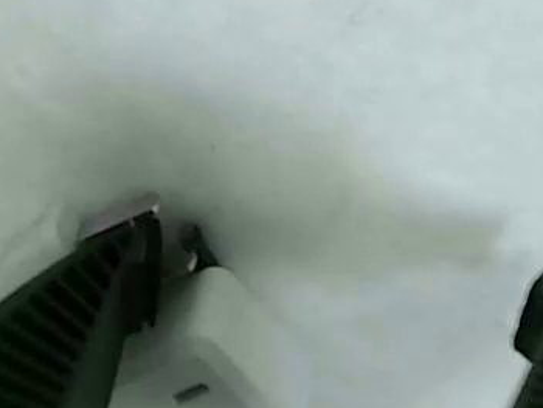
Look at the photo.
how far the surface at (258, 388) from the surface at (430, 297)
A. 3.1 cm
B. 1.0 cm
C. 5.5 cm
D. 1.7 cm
C
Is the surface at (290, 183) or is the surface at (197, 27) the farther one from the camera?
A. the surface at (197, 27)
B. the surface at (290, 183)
B
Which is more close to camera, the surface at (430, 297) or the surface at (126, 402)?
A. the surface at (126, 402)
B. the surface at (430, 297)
A
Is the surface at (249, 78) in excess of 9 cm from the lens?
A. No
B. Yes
B
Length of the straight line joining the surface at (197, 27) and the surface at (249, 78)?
1.4 cm.
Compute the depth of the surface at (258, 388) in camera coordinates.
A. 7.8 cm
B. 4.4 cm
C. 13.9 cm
C
